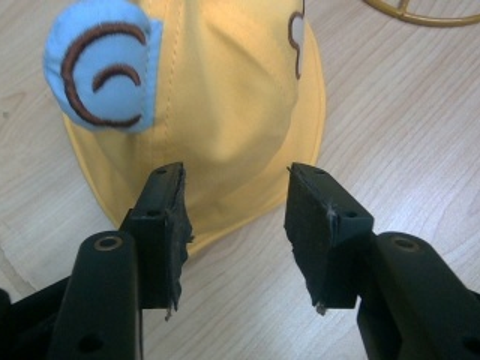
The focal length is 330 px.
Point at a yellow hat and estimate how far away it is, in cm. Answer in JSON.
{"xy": [186, 80], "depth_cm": 12.3}
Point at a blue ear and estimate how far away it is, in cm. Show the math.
Position in the image: (104, 38)
Opposite edges: (43, 59), (156, 69)
Span in pixels = sqrt((156 - 43)**2 + (69 - 59)**2) = 113 px
Real span ~ 3.6 cm
Depth = focal length * real span / span in pixels = 330 * 3.6 / 113 = 10.5 cm
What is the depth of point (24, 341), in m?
0.060
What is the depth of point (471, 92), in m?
0.229
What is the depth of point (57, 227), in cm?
21.9
